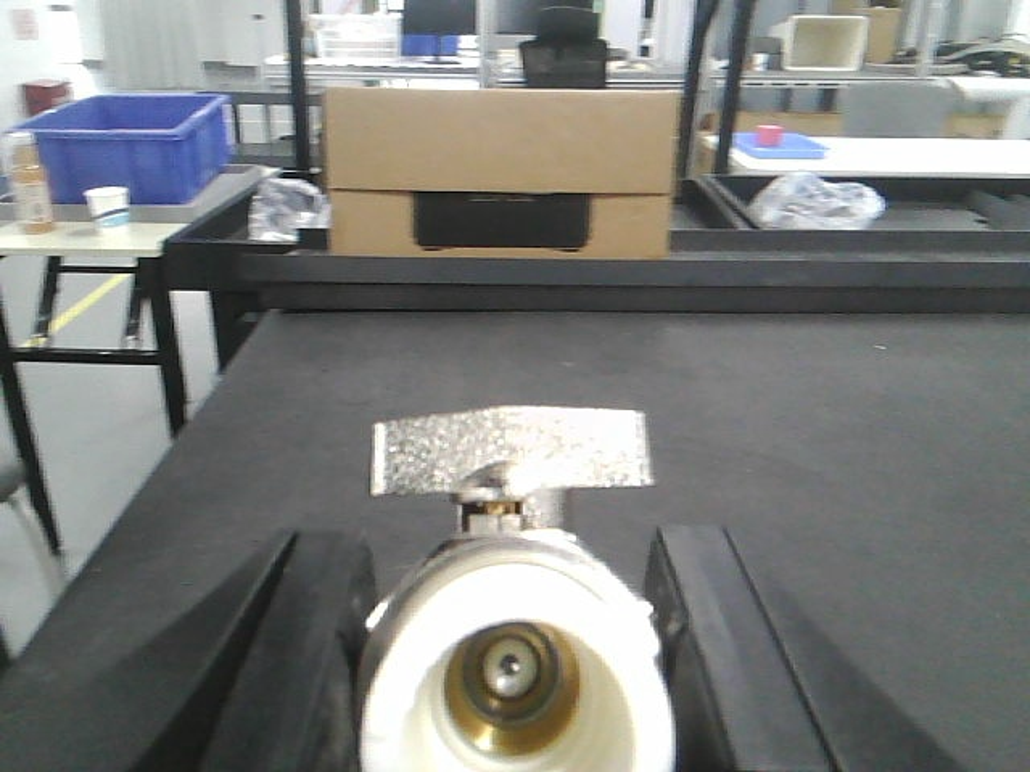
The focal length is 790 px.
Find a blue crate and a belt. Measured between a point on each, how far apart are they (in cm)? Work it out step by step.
Blue crate: at (121, 140), depth ≈ 147.5 cm
Belt: at (837, 418), depth ≈ 80.9 cm
Gap in the image plane ≈ 113.1 cm
Depth gap = 147.5 − 80.9 = 66.6 cm
Total distance = √(gap in the image plane² + depth gap²) = √(113.1² + 66.6²) = 131.3 cm
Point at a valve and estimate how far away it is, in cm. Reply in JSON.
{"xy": [515, 684], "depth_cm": 10.6}
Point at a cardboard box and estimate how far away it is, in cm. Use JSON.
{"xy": [499, 169], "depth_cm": 100.8}
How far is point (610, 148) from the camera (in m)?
1.006
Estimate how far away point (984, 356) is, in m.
0.943
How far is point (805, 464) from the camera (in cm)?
73.5
